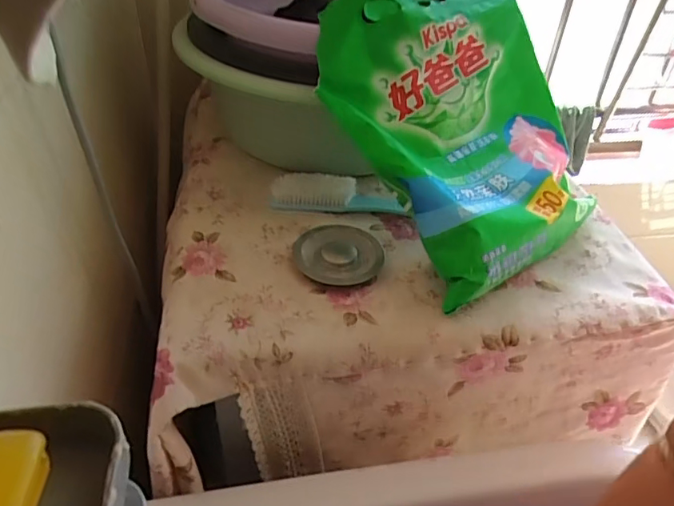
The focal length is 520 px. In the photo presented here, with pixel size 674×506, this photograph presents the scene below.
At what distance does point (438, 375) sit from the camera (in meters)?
0.436

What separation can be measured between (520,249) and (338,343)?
0.556 feet

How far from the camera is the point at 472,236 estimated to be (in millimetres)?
416

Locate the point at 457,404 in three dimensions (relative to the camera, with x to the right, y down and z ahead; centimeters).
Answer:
(10.9, 13.6, 47.1)

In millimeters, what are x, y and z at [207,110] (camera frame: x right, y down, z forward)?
(-169, -185, 681)

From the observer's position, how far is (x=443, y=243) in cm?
42.8

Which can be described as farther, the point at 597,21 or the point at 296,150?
the point at 597,21

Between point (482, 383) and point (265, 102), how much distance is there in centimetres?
33.2

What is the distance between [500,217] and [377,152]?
0.374 ft

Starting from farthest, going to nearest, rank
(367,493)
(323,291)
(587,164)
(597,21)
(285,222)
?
(587,164) → (597,21) → (285,222) → (323,291) → (367,493)

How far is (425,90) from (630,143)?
923 millimetres

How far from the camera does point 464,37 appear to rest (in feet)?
1.617

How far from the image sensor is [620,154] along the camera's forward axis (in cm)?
118.4

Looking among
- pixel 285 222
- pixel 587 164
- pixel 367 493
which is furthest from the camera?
pixel 587 164

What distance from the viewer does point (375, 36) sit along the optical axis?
18.62 inches

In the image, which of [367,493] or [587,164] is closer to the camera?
[367,493]

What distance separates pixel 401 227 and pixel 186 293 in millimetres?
221

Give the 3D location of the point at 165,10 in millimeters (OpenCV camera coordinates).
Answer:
(-213, -302, 652)

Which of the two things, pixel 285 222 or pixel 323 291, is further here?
pixel 285 222

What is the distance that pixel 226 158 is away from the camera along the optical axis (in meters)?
0.611

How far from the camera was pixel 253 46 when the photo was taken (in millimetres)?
520

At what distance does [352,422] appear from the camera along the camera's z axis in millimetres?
460

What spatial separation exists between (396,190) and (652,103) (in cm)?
87.8
